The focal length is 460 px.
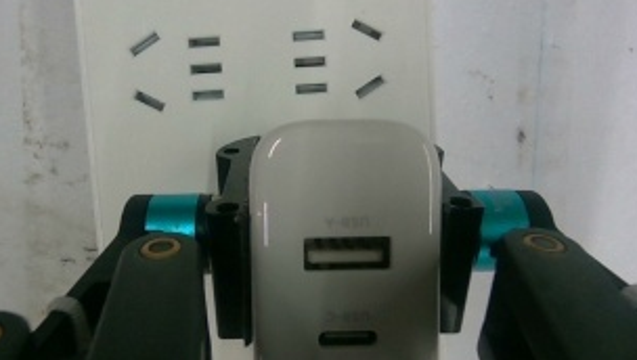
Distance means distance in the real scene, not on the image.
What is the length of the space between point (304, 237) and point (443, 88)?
0.083m

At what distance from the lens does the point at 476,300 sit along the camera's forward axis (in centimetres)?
14.2

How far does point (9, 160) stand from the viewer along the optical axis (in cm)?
13.4

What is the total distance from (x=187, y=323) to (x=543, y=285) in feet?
0.169

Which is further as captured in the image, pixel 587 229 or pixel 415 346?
pixel 587 229

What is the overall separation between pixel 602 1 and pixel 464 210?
104 millimetres

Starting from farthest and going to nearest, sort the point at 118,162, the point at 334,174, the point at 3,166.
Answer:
the point at 3,166 → the point at 118,162 → the point at 334,174

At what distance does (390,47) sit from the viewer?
0.113 meters

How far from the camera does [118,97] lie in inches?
4.27

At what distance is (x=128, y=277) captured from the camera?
0.067 meters

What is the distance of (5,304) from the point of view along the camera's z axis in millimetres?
136

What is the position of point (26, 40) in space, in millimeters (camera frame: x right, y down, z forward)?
(-89, -42, 134)

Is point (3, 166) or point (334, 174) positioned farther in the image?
point (3, 166)

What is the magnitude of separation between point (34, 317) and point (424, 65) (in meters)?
0.138

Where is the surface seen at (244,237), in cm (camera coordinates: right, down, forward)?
(-1.4, 1.1, 8.5)

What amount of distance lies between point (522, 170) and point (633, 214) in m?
0.039

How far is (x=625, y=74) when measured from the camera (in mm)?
149

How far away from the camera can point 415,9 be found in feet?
0.371

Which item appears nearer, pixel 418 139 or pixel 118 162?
pixel 418 139

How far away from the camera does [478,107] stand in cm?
14.5

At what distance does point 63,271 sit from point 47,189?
0.026 metres

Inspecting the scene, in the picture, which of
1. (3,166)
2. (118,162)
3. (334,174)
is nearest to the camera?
(334,174)

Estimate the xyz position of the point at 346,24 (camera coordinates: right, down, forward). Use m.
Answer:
(0.007, -0.037, 0.112)
